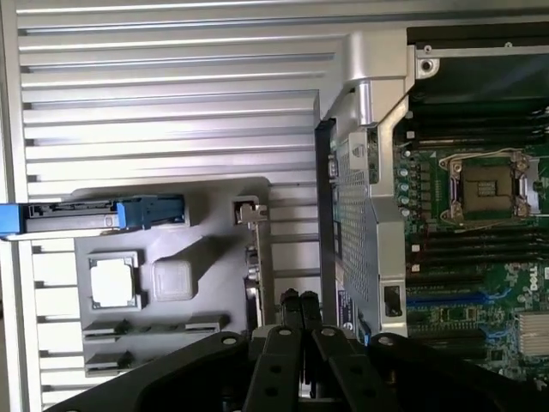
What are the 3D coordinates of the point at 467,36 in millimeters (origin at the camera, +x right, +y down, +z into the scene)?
(119, -106, 205)

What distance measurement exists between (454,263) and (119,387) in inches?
14.27

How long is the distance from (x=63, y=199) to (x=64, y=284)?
9.7 centimetres

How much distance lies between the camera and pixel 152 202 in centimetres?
25.5

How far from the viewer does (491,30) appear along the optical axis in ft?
0.670

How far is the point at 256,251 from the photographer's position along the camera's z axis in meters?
0.302

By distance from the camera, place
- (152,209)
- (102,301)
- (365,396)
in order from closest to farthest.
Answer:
1. (365,396)
2. (152,209)
3. (102,301)

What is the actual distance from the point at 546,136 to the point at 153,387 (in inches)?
16.97

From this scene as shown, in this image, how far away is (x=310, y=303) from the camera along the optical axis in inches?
5.69

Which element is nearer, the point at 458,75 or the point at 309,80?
the point at 458,75

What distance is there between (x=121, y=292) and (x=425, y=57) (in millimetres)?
347

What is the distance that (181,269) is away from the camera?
23.0 cm

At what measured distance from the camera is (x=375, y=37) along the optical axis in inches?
8.11

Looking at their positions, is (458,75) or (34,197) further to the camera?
(34,197)

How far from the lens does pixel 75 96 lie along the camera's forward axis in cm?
37.0

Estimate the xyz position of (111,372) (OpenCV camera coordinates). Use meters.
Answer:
(-0.169, 0.170, 0.349)

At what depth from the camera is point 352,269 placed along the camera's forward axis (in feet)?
0.934

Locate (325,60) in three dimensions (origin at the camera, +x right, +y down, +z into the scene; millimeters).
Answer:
(56, -163, 367)

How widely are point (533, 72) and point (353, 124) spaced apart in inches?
6.25

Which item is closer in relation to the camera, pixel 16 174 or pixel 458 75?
pixel 458 75

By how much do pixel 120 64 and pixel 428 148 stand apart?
0.345 m

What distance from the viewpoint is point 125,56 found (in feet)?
1.206

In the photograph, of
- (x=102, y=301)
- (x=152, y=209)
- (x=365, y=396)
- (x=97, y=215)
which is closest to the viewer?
(x=365, y=396)
